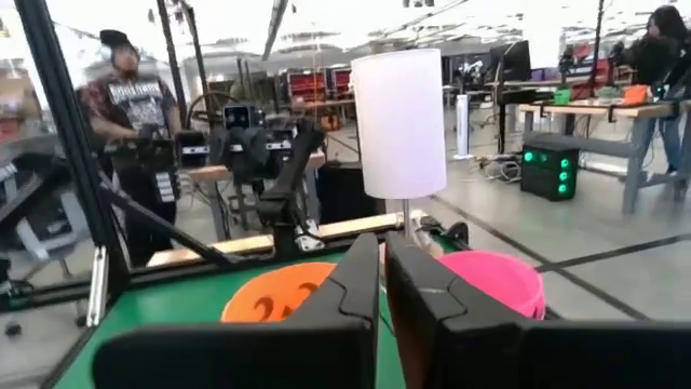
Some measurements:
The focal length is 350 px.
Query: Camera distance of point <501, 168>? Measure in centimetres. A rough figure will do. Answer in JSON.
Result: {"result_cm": 412}
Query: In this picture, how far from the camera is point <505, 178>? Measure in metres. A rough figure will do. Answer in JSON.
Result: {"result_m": 4.05}
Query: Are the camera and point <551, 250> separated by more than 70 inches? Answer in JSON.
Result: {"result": true}
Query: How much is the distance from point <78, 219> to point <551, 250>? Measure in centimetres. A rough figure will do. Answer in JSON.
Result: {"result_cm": 304}
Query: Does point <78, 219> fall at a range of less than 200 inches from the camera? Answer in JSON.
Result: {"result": true}
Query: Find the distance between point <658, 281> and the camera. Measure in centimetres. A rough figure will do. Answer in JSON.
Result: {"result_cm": 197}
